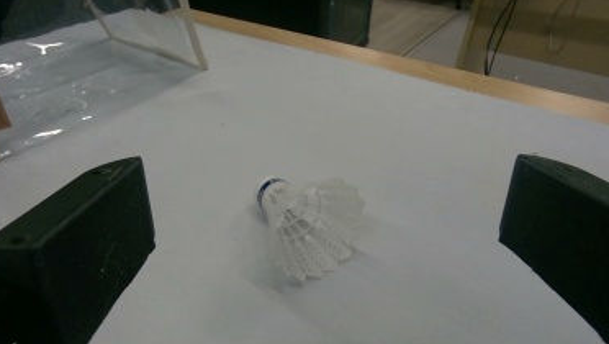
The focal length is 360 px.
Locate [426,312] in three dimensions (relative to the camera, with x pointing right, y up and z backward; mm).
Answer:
(69, -79, -200)

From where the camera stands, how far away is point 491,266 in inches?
8.78

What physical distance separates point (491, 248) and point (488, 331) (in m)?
0.061

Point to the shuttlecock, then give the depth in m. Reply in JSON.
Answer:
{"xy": [311, 225], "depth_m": 0.244}

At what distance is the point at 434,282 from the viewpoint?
215 millimetres

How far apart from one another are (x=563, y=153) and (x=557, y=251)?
0.295 metres

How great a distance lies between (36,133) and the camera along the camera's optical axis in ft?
1.122

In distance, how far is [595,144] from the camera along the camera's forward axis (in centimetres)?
31.9

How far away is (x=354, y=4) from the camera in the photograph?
6.083 feet

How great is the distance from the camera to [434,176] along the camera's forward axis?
0.956 feet

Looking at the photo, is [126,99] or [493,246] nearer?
[493,246]

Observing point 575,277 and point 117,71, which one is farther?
point 117,71

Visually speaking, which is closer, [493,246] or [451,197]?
[493,246]

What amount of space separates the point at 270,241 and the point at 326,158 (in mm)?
102

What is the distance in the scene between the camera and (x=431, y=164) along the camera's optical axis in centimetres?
30.3

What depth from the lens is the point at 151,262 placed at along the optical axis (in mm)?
228

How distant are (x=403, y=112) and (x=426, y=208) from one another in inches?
5.46

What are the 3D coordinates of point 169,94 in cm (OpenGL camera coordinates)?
(-15.3, 8.8, -40.1)
